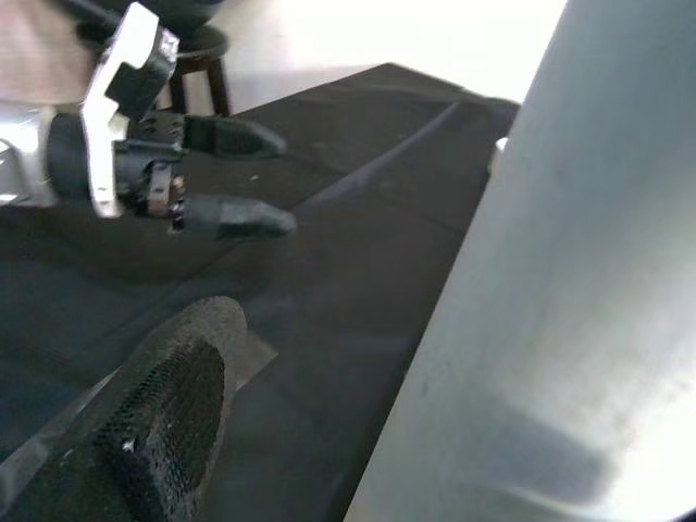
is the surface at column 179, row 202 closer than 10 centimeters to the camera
Nope
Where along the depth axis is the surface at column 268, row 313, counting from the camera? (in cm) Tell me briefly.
33.3 centimeters.
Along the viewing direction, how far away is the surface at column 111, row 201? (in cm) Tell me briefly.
Looks like 25.4 centimeters.
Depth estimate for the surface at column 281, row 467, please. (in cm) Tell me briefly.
That's 25.4 centimeters.
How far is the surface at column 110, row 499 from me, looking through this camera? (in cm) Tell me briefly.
6.2 centimeters, roughly.
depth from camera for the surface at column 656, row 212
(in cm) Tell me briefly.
It's roughly 8.6 centimeters from the lens.
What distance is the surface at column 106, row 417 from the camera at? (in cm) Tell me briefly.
6.3 centimeters or so.
